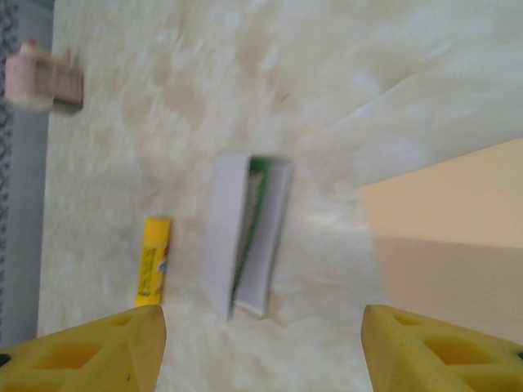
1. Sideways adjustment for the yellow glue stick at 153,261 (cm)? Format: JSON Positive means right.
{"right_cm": -11.1}
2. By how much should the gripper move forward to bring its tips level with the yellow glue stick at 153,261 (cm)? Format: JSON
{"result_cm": 20.0}
